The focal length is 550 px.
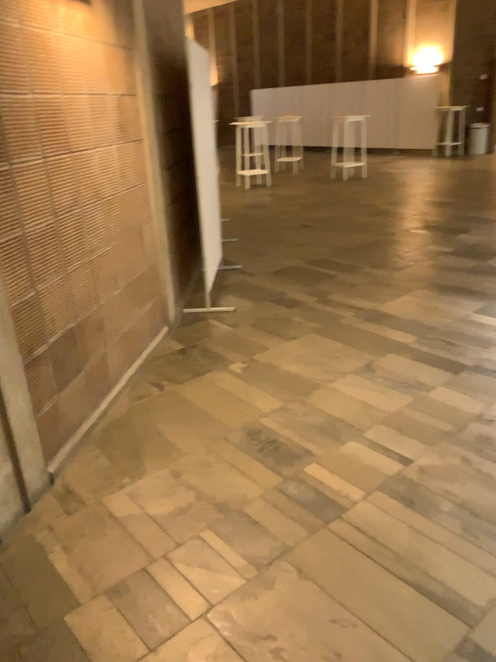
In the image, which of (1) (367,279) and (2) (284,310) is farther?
(1) (367,279)

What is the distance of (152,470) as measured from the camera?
2.46 m

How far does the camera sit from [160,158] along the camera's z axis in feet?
13.0

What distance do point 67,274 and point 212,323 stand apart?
1.65 meters

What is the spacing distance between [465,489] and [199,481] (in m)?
1.11

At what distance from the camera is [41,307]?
2322 mm

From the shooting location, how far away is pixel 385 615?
1.71 metres

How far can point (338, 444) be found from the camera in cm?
257

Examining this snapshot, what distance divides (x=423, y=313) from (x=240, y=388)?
5.58 ft

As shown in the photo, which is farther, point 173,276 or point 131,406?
point 173,276

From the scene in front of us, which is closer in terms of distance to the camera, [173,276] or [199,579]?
[199,579]

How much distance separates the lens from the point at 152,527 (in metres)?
2.13

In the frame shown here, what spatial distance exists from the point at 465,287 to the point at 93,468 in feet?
11.1

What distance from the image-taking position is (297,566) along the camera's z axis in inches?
75.0

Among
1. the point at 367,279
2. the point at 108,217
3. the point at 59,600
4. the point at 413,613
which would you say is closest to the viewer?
the point at 413,613

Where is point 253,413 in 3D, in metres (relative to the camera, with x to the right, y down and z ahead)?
(0.02, 0.44, 2.88)

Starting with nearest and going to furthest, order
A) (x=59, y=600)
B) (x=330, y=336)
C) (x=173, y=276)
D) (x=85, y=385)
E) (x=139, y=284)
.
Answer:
(x=59, y=600) → (x=85, y=385) → (x=139, y=284) → (x=330, y=336) → (x=173, y=276)

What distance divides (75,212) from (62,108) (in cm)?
46

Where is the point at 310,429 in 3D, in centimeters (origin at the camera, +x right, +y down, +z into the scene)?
(30, 49, 270)

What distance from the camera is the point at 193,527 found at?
211 cm

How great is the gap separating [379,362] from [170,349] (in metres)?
1.37

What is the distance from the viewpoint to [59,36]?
242cm

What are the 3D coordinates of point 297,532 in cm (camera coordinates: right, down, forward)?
(18, 77, 206)
